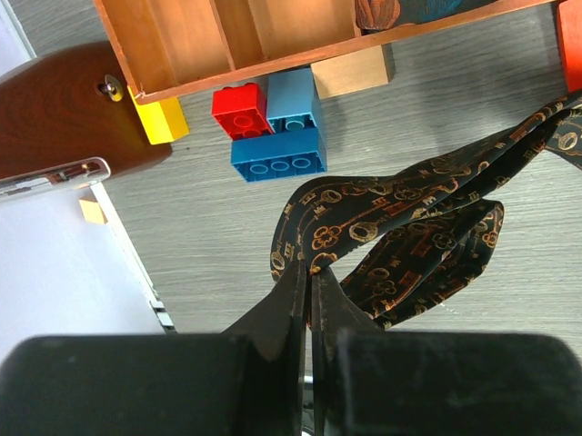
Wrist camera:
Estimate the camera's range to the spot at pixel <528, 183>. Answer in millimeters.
260 mm.
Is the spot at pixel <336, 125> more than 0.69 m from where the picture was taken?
No.
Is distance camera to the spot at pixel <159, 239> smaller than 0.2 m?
No.
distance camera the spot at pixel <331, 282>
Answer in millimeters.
113 mm.
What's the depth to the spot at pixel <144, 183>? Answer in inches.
15.7 in.
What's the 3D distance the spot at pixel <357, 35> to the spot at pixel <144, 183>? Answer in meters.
0.267 m.
